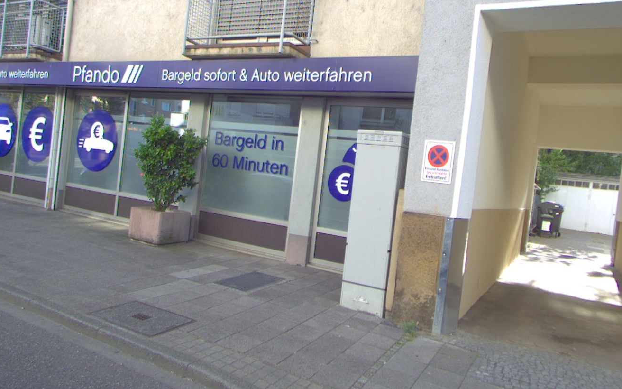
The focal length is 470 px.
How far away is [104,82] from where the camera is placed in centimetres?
841

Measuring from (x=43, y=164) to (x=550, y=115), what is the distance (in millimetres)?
13114

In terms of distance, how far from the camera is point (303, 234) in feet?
22.7

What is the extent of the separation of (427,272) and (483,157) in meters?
1.59

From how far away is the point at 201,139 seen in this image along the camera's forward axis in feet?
25.5

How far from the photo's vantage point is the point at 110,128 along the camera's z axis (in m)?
9.17

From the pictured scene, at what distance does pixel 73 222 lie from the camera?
8589 mm

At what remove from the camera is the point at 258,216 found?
7502 millimetres

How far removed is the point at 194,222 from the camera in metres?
7.98

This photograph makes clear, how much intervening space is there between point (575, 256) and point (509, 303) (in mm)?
9785

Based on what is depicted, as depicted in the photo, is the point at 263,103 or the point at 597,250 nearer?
the point at 263,103

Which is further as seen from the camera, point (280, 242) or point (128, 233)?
point (128, 233)

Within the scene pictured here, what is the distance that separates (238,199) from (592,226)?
2473cm

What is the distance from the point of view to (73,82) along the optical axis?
8801 millimetres

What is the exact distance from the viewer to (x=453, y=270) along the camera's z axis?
4485 millimetres

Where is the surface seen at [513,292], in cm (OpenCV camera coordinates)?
(315, 147, 725)

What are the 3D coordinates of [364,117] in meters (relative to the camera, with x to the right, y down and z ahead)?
(1.02, -1.41, 8.90)

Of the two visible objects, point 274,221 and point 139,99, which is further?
point 139,99

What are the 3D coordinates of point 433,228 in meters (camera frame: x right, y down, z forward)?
(1.20, 0.33, 4.59)

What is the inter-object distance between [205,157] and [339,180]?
8.25ft

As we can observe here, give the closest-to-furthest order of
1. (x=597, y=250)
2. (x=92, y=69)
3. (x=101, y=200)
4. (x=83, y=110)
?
(x=92, y=69) < (x=101, y=200) < (x=83, y=110) < (x=597, y=250)

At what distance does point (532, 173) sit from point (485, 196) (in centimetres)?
896

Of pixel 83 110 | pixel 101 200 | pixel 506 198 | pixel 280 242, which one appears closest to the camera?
pixel 280 242
